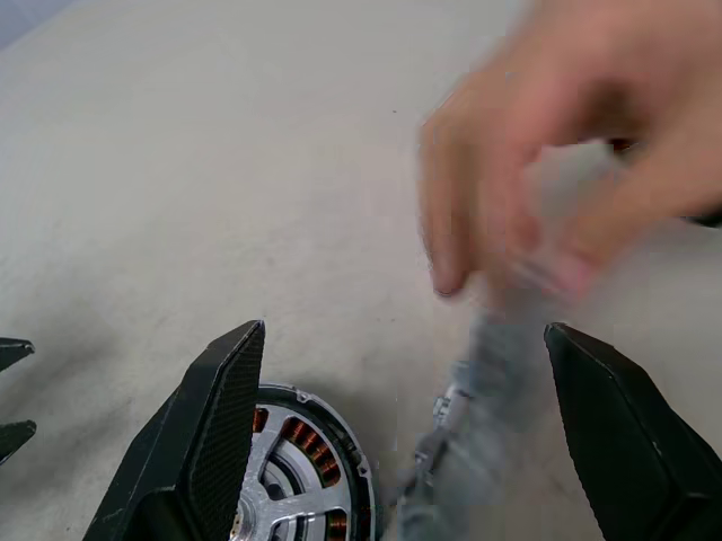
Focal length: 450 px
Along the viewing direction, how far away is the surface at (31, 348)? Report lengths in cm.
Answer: Looks like 20.5 cm.
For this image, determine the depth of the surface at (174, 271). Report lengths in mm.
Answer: I'd say 245 mm.
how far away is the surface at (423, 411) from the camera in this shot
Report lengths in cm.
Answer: It's 15.4 cm away.
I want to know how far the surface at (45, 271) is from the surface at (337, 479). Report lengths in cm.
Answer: Looks like 24.0 cm.
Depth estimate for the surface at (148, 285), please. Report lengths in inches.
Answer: The camera is 9.5 in from the surface at (148, 285).
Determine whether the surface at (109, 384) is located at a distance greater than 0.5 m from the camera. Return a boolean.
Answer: False
